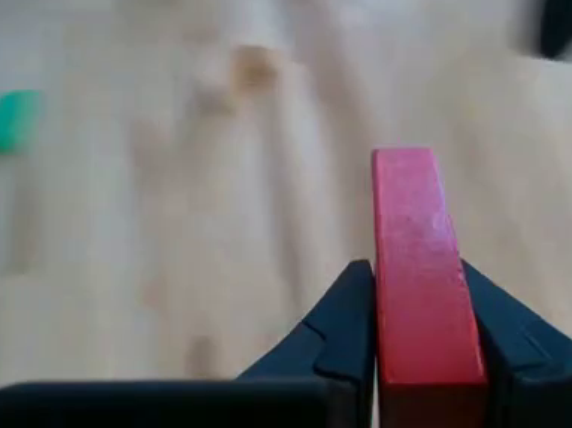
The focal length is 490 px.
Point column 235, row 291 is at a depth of 359 mm.
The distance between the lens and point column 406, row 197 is 98 mm.
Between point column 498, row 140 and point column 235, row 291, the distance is 228 mm.
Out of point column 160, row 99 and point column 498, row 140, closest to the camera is point column 498, row 140.
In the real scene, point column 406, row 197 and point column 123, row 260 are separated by 324 mm, point to point.
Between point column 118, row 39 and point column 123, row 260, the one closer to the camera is point column 123, row 260.
